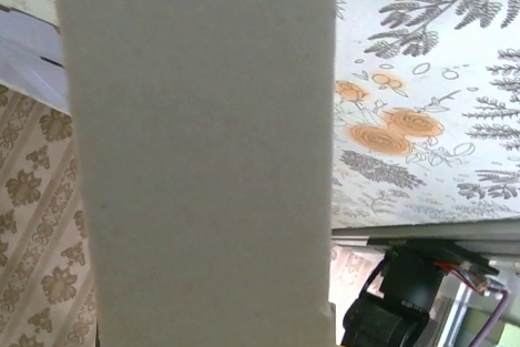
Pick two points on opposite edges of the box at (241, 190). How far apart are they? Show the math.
Physical span ≈ 3.0 cm
Edges: (82, 190), (330, 190)
Apparent span = 330 - 82 = 248 px
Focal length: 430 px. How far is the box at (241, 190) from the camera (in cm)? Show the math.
Distance = focal length * physical span / apparent span = 430 * 3.0 / 248 = 5.2 cm
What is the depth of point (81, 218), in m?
0.819
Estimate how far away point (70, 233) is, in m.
0.815
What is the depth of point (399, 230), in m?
0.479
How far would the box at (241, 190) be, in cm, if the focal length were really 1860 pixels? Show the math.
Distance = focal length * physical span / apparent span = 1860 * 3.0 / 248 = 22.5 cm
